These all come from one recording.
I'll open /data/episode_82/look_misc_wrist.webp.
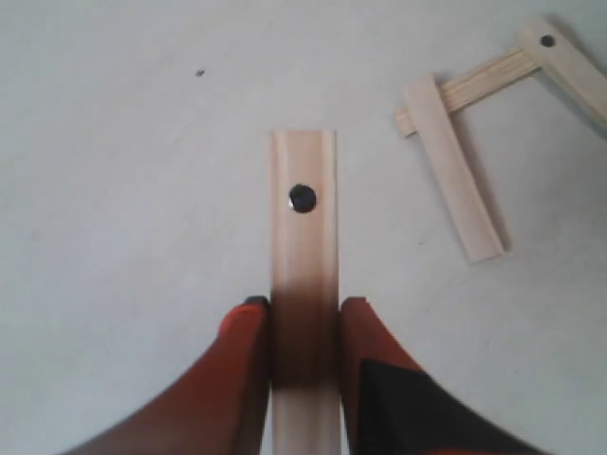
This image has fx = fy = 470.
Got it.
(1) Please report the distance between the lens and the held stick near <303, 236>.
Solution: 11.0cm
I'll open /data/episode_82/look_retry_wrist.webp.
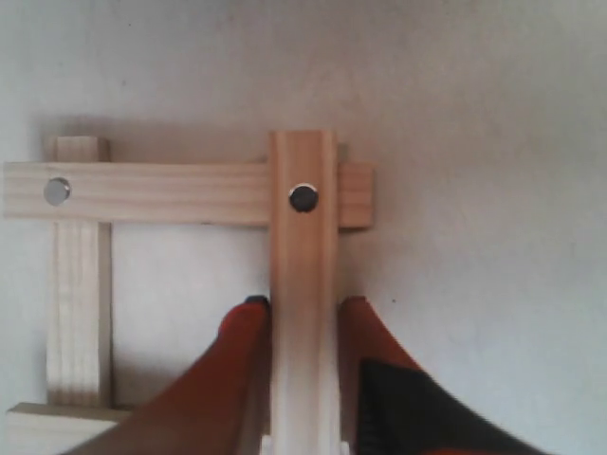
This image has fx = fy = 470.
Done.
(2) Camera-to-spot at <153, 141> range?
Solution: 14.4cm
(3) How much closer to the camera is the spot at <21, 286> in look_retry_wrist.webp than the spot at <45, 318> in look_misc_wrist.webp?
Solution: 13.7cm
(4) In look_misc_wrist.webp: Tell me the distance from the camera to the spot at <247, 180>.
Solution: 28.8cm
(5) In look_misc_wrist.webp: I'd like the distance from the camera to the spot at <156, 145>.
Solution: 30.7cm
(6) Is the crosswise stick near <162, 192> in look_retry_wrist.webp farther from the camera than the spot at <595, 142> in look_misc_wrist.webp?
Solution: No
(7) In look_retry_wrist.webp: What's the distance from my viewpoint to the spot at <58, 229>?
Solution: 13.5cm
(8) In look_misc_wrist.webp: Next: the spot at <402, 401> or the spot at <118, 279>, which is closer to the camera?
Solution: The spot at <402, 401>
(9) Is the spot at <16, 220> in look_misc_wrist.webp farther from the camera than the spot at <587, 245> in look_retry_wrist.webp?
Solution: Yes
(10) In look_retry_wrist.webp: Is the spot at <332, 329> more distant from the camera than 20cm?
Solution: No
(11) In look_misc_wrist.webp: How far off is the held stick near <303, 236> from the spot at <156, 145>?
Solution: 22.4cm
